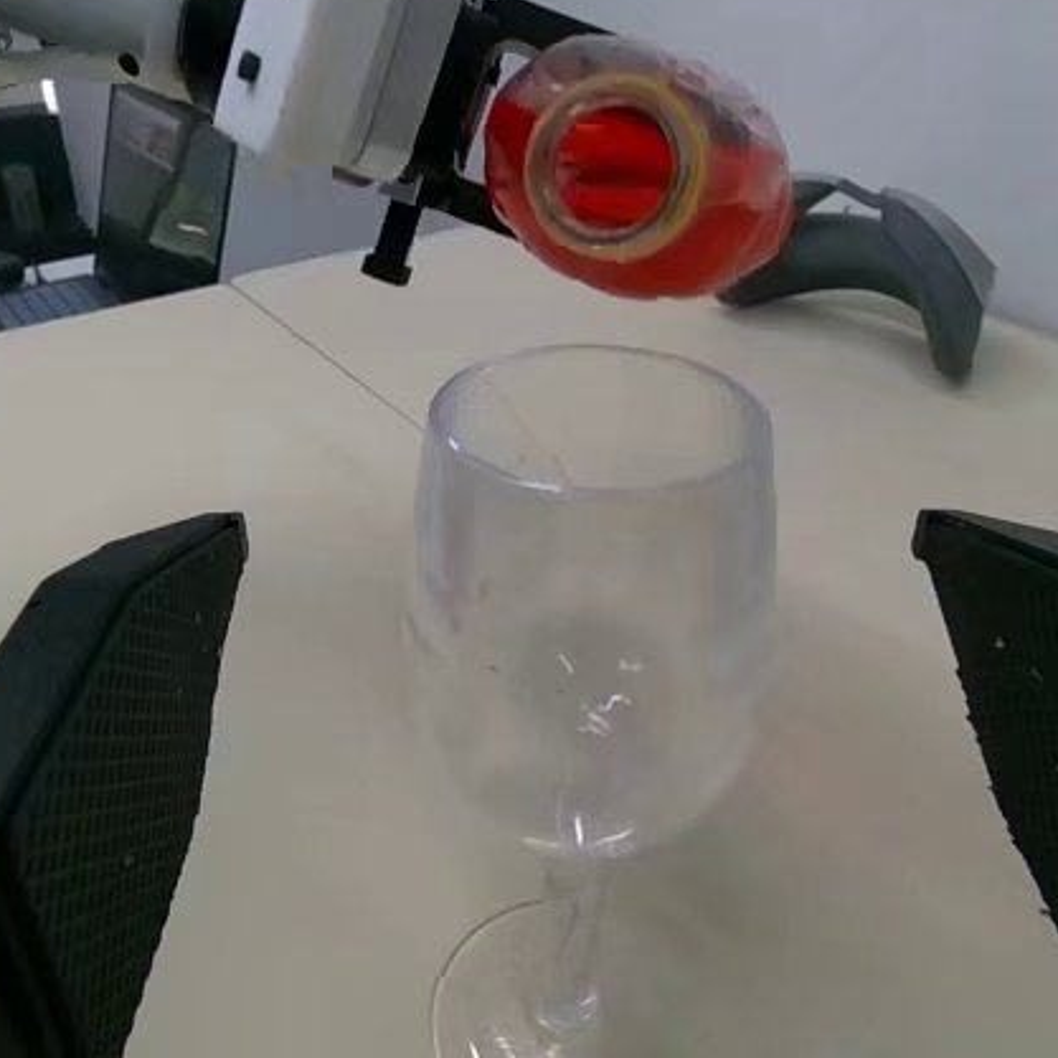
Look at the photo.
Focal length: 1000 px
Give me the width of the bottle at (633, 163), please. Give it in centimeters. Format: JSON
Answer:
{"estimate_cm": 4.7}
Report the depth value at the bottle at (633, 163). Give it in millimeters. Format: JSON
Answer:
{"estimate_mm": 194}
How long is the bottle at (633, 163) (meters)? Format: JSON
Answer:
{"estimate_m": 0.067}
